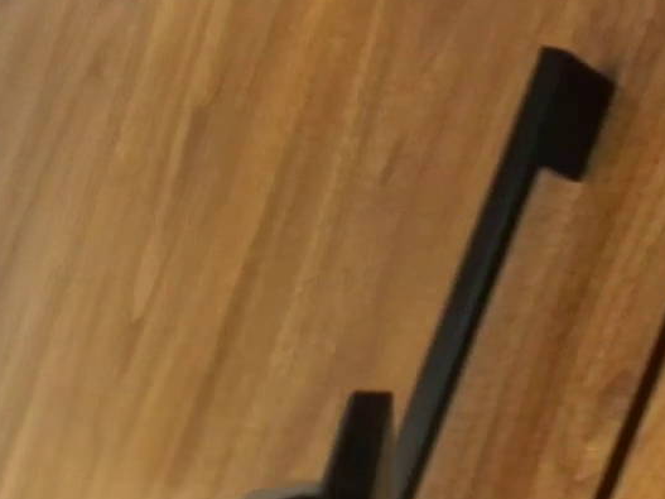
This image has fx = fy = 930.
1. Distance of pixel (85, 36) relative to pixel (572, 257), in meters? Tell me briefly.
distance from pixel (572, 257) to pixel (85, 36) is roughly 0.344 meters
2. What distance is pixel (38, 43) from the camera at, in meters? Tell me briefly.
In camera coordinates, pixel (38, 43) has a depth of 0.573 meters.
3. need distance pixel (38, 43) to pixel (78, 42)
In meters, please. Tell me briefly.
From pixel (38, 43) to pixel (78, 42) it is 0.045 meters.
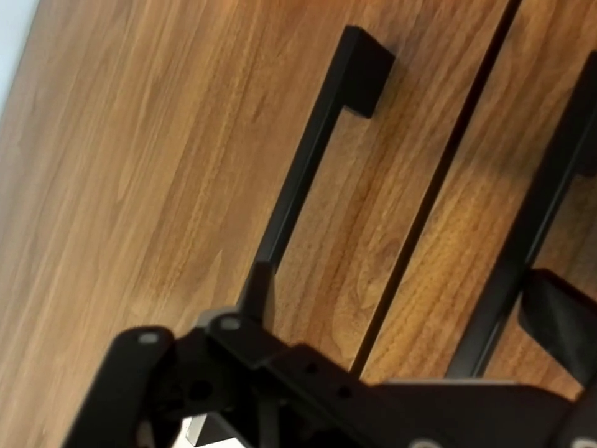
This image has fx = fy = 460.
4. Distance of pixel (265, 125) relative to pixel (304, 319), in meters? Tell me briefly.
distance from pixel (304, 319) to pixel (265, 125) is roughly 0.120 meters
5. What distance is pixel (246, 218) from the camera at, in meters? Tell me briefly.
In camera coordinates, pixel (246, 218) has a depth of 0.276 meters.
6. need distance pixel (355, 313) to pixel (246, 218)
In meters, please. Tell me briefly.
From pixel (355, 313) to pixel (246, 218) it is 0.094 meters.
